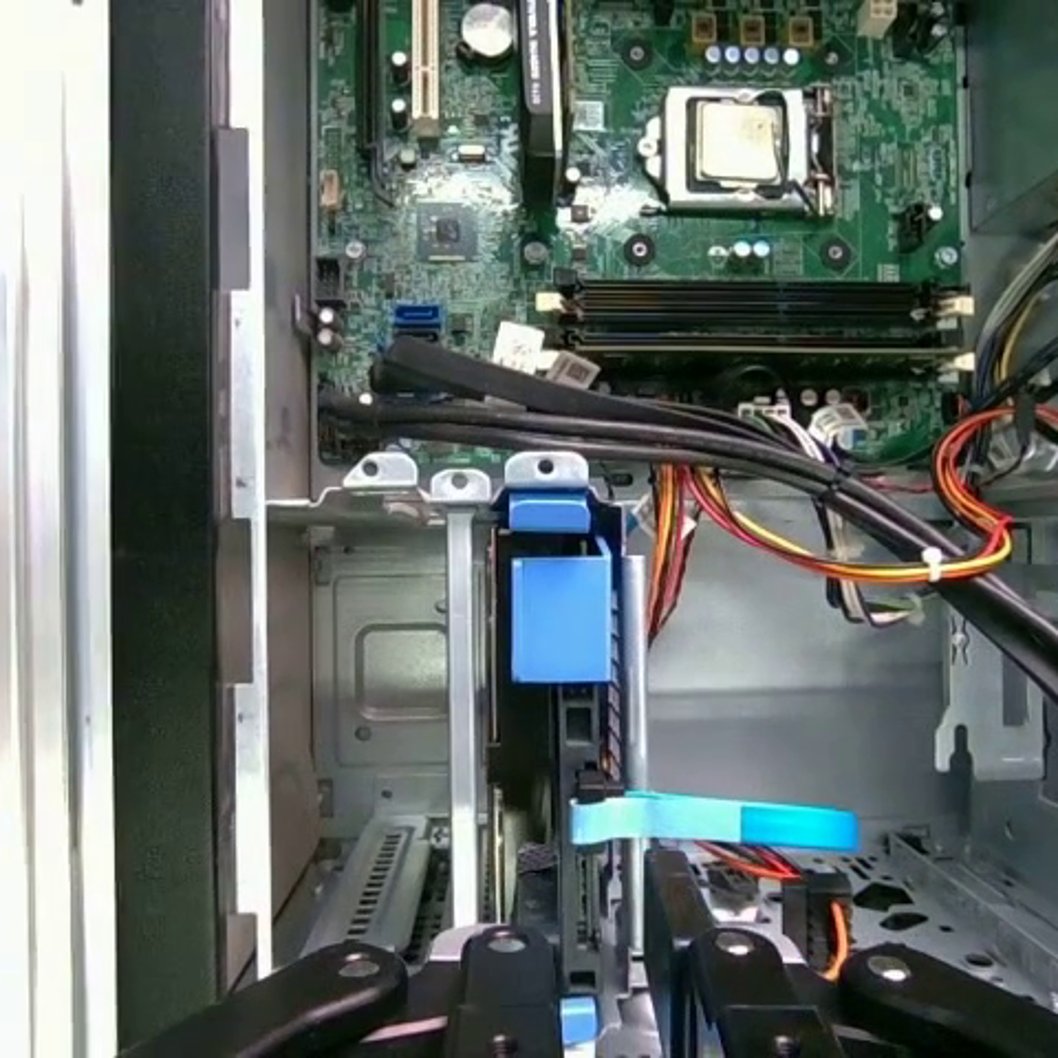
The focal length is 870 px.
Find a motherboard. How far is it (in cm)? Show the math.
Location: (697, 197)
Opposite edges: (314, 222), (959, 222)
Span in pixels = 959 − 314 = 645 px
Physical span ≈ 24.4 cm
Distance = focal length × physical span / span in pixels = 870 × 24.4 / 645 = 32.9 cm
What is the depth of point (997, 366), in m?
0.32
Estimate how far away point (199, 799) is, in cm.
16.0
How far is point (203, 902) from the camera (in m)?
0.16
